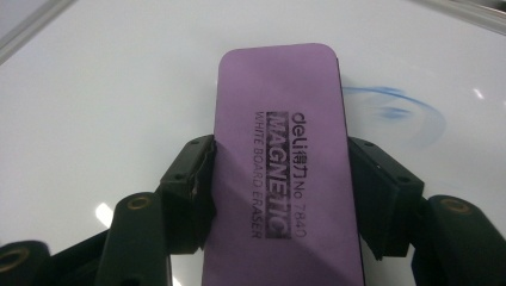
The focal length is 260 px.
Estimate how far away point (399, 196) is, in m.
0.066
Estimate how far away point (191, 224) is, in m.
0.072
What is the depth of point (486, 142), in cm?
11.5
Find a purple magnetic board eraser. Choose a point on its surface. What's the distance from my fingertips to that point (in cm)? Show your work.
Where the fingertips would meet: at (272, 162), depth ≈ 11.2 cm
Purple magnetic board eraser: at (282, 242), depth ≈ 7.7 cm
Ahead = object depth − fingertip depth = 7.7 − 11.2 = -3.5 cm
Right of the fingertips ≈ 0.0 cm
Down from the fingertips ≈ 2.1 cm
Total distance = √(ahead² + right² + down²) = √((-3.5)² + 0.0² + 2.1²) = 4.1 cm
